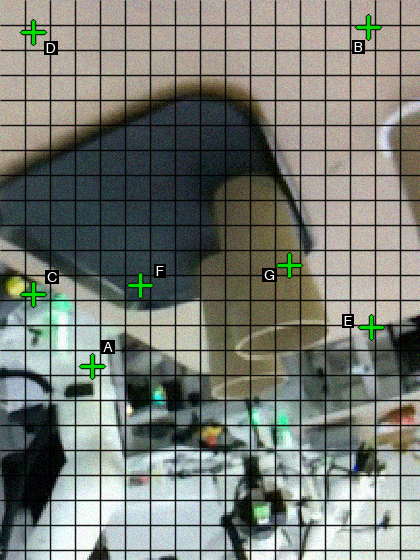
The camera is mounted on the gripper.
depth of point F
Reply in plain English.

About 0.684 metres.

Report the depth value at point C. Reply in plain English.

About 0.948 metres from the camera.

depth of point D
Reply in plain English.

Around 0.324 metres.

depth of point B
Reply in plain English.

Somewhere near 0.373 metres.

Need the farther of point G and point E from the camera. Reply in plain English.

Probably point E.

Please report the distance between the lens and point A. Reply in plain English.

0.993 metres or so.

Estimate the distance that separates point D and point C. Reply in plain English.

Estimated: 0.682 metres.

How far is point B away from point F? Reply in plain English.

It's about 0.422 metres.

